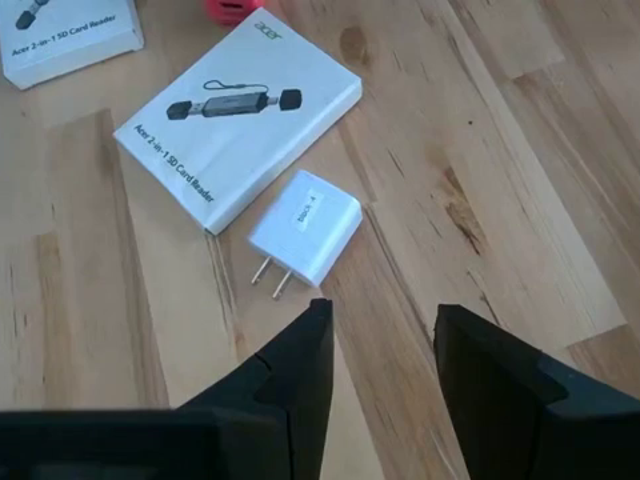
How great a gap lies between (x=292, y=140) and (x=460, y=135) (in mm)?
92

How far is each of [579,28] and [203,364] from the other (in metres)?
0.28

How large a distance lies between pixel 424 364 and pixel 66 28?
0.963 ft

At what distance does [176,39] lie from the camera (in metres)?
0.28

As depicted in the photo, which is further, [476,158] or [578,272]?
[476,158]

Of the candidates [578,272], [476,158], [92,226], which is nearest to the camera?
[578,272]

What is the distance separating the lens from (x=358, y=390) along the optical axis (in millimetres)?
203

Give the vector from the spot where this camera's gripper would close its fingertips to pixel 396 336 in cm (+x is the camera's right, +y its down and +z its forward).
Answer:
(1.9, 2.8, 10.0)

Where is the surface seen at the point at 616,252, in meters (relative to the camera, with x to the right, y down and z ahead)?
(0.147, 0.006, 0.203)

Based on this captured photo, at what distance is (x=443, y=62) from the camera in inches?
9.89

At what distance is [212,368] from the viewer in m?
0.22

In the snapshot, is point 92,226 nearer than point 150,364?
No

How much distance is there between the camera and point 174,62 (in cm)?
28.0

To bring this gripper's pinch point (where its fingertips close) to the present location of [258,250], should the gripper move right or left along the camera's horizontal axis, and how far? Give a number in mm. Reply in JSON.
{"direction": "left", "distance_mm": 47}

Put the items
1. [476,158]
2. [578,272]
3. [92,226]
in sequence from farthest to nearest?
[92,226] → [476,158] → [578,272]

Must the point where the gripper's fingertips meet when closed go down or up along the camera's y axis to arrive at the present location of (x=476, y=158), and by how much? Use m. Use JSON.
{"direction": "up", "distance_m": 0.063}

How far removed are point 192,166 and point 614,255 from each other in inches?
8.69

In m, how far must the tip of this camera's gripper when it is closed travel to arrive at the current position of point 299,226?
0.10

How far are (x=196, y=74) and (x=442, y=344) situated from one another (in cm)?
22.2

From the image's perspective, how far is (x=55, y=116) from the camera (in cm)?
28.0

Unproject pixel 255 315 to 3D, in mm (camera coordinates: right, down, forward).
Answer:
(-32, 38, 222)

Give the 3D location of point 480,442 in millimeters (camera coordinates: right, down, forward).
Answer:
(29, 36, 75)

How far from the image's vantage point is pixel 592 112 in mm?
227

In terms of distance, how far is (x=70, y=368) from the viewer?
0.749ft

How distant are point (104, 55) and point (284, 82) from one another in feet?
0.41

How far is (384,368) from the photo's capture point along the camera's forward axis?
20.4 centimetres
